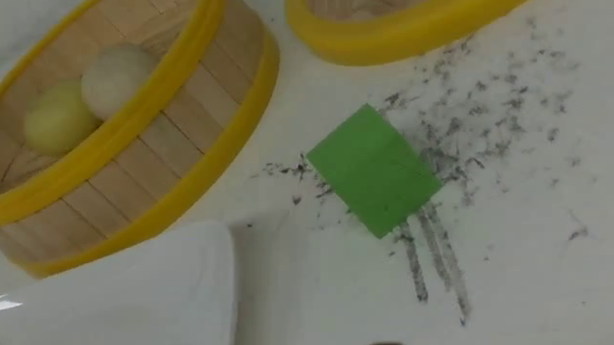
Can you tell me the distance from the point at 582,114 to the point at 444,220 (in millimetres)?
66

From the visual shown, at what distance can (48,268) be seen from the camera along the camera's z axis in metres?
0.502

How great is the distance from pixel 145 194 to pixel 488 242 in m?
0.209

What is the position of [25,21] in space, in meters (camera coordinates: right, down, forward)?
(-0.293, -0.158, 0.898)

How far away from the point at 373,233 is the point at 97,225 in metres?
0.177

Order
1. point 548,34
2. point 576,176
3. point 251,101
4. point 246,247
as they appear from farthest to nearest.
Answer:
point 251,101, point 246,247, point 548,34, point 576,176

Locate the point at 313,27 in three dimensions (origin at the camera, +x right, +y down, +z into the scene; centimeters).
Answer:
(0.3, -8.2, 49.4)

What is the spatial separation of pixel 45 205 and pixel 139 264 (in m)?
0.068

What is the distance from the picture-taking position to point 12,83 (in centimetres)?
62.5

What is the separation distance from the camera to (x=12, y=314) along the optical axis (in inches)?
19.19

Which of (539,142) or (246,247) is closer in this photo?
(539,142)

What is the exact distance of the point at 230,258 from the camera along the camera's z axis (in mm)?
374

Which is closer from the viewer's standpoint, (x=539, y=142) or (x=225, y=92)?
(x=539, y=142)

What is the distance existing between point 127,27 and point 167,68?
0.189 metres

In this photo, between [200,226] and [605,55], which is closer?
[605,55]

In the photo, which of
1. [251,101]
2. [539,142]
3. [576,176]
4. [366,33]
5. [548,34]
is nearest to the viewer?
[576,176]

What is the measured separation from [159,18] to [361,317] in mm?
344

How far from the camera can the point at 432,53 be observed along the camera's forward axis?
0.437 metres

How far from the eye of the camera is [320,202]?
40.9cm

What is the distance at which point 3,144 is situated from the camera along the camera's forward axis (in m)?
0.608

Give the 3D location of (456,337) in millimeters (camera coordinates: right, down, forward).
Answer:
(51, 57, 307)

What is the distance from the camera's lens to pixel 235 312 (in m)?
0.356

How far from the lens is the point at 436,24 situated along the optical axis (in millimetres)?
429
